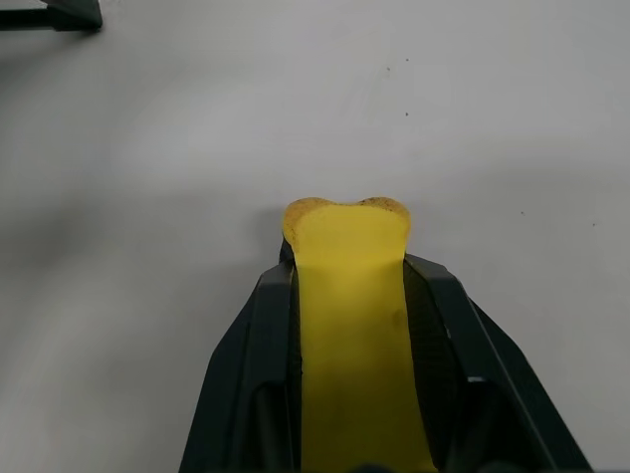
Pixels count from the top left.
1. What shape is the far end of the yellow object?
Two rounded lobes
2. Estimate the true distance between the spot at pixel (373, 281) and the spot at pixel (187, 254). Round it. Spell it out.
Five centimetres
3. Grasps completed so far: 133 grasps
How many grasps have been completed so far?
133 grasps
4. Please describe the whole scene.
Two dark gripper jaws reach in from the bottom of the view, with a long yellow object between them that has a tan, rounded edge at its far end. Below is a plain whitish-grey surface with a few tiny dark specks and soft shadows. Part of a black object can be seen in the top left corner.
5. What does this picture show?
A black gripper is around a yellow object with a tan, two-lobed end, above a pale surface.
